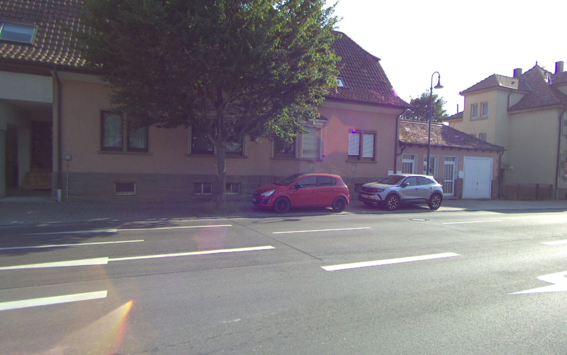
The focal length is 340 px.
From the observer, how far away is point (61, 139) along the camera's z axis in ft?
43.3

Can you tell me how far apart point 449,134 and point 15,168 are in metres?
23.3

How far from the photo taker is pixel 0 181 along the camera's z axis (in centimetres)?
1301

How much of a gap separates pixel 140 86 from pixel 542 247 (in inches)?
435

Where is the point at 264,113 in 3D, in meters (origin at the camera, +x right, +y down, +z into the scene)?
(-0.74, -2.36, 13.25)

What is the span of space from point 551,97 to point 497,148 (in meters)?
6.83

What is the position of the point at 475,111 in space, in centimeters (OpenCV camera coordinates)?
(1582, -518, 2812)

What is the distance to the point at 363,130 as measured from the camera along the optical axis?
18413 mm

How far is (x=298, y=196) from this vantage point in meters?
13.2

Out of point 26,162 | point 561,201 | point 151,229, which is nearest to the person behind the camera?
point 151,229

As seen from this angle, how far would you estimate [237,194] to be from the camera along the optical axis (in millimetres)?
15736

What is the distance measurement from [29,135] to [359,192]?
15215 mm

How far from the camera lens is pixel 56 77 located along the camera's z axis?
42.8 feet

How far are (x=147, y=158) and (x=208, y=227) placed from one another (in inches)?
263

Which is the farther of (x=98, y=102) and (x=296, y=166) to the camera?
(x=296, y=166)

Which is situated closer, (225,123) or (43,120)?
(225,123)

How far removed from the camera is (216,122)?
40.3 feet

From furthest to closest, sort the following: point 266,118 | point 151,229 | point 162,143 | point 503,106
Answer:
point 503,106
point 162,143
point 266,118
point 151,229

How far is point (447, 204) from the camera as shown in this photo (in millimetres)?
16986

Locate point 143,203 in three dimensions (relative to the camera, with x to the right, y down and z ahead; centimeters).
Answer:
(-532, 95, 1322)

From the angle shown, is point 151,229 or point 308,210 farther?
point 308,210

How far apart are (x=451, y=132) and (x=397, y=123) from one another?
3956 mm

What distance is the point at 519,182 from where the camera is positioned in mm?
26316
